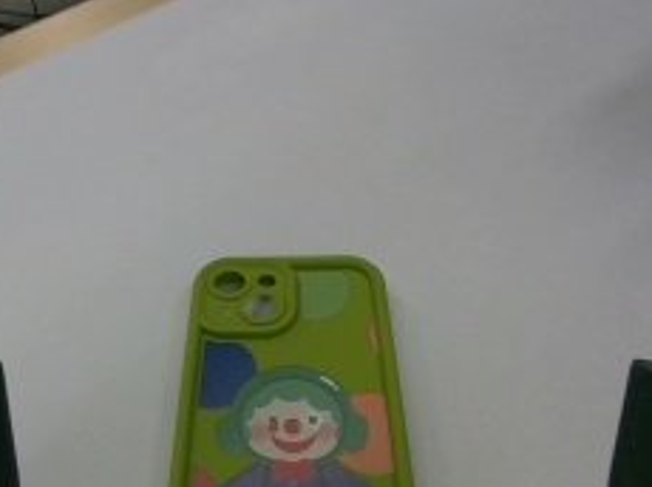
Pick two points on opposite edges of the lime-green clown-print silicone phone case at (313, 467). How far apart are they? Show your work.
Actual size ≈ 7.4 cm
Edges: (174, 467), (409, 467)
Size in the image = 409 − 174 = 235 px
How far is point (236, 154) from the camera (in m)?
0.333
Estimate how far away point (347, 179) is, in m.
0.316
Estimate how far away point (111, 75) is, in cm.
39.5
